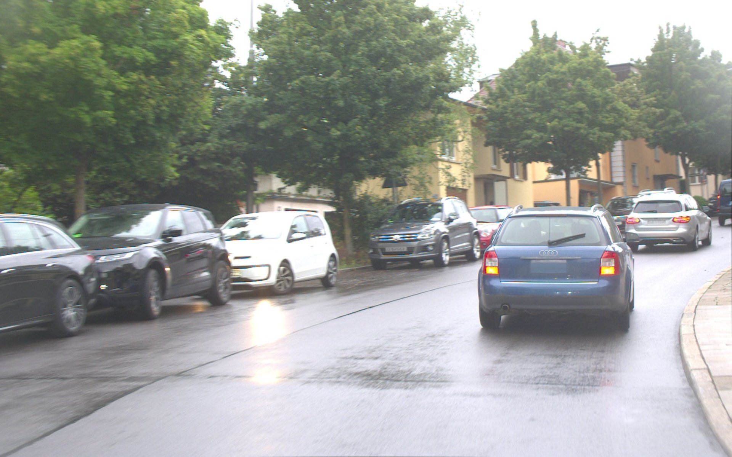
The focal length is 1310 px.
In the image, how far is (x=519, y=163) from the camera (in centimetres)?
6041

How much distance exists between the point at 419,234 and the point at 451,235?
83cm

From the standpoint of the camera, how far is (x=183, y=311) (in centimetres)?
1925

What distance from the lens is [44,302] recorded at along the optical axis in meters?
14.7

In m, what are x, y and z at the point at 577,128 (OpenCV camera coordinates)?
(8.47, -3.74, 51.70)

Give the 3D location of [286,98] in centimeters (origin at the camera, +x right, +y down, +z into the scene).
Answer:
(-190, -306, 3212)

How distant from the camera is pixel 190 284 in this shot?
18595 millimetres

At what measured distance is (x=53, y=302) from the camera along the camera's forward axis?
14889 mm

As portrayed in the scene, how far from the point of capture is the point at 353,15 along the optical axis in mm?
31545

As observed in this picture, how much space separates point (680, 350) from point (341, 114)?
67.9 ft

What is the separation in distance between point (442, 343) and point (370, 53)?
18.0m

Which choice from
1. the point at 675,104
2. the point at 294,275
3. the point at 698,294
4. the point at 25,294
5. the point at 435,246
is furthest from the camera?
the point at 675,104

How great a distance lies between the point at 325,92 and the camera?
31.1 m

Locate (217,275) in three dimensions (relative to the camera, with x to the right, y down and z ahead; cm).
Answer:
(-220, 78, 1968)

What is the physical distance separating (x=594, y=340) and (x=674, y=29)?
204ft

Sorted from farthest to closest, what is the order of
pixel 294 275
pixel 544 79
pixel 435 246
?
pixel 544 79 → pixel 435 246 → pixel 294 275

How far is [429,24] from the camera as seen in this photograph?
32949mm

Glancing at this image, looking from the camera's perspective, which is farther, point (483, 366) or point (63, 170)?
point (63, 170)

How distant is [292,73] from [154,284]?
14.5 metres

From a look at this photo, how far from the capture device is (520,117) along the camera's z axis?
5465cm

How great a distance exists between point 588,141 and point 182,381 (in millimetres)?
43022

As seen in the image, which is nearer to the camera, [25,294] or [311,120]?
[25,294]

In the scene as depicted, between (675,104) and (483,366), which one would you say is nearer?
(483,366)
